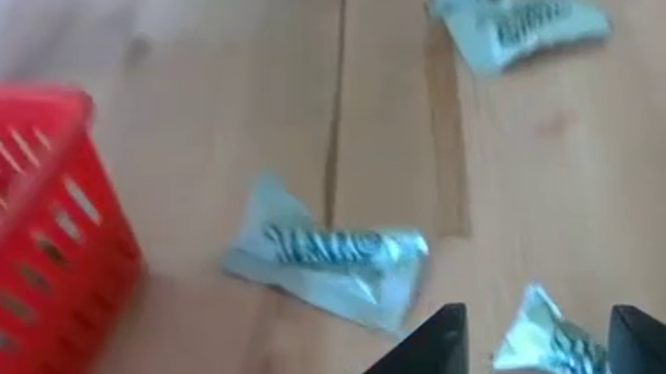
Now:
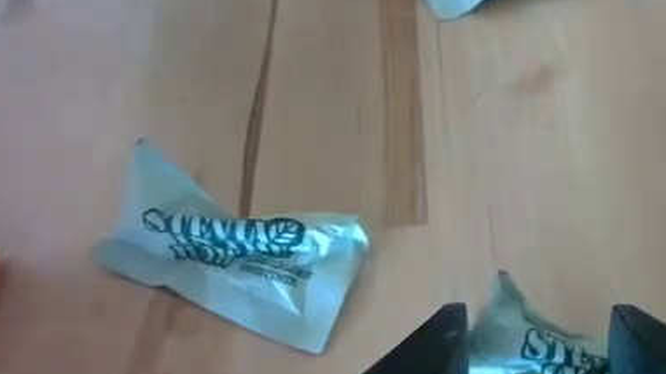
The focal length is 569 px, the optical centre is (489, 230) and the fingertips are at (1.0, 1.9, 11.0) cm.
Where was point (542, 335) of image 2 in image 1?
[565, 330]
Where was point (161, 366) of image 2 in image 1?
[274, 345]
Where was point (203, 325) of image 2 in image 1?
[305, 314]
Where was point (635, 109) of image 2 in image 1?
[631, 149]
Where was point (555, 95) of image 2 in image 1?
[569, 137]
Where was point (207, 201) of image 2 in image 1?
[307, 217]
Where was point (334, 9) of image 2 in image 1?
[390, 67]
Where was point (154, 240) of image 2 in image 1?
[266, 249]
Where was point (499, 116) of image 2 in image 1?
[526, 153]
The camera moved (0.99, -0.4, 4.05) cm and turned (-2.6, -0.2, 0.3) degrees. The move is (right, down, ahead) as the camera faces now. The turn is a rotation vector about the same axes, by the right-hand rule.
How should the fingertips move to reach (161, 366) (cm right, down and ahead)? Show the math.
Same point in image 1: (274, 345)
Lens distortion: small
Without the rotation = (274, 345) rotated by (2.6, 0.2, -0.3) degrees = (279, 319)
Shift in x = 279 - 161 = 118 px
Pixels from centre = 279 - 489 = -210 px
Depth = (focal length × move right - pixels from centre × move ahead) / shift = (569 × 0.99 - (-210) × 4.05) / 118 = (563.31 - (-850.5)) / 118 = 1413.81 / 118 = 12.0 cm
Right of the camera = (x - centre x) × depth / focal length = (161 - 489) × 12.0 / 569 = -6.9 cm
Down from the camera = (y - centre y) × depth / focal length = (366 - 230) × 12.0 / 569 = 2.9 cm
From the fingertips = (right, down, depth) - fingertips = (-6.9, 2.9, 12.0) - (1.0, 1.9, 11.0) = (-7.9, 1.0, 1.0) cm
Between the fingers? no
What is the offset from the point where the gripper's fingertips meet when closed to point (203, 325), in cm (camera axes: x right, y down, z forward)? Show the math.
Same point in image 1: (305, 314)
Lens distortion: small
Without the rotation = (305, 314) rotated by (2.6, 0.2, -0.3) degrees = (309, 289)
Shift in x = 309 - 203 = 106 px
Pixels from centre = 309 - 489 = -180 px
Depth = (focal length × move right - pixels from centre × move ahead) / shift = (569 × 0.99 - (-180) × 4.05) / 106 = (563.31 - (-729)) / 106 = 1292.31 / 106 = 12.2 cm
Right of the camera = (x - centre x) × depth / focal length = (203 - 489) × 12.2 / 569 = -6.1 cm
Down from the camera = (y - centre y) × depth / focal length = (325 - 230) × 12.2 / 569 = 2.0 cm
From the fingertips = (right, down, depth) - fingertips = (-6.1, 2.0, 12.2) - (1.0, 1.9, 11.0) = (-7.1, 0.1, 1.2) cm
Between the fingers? no
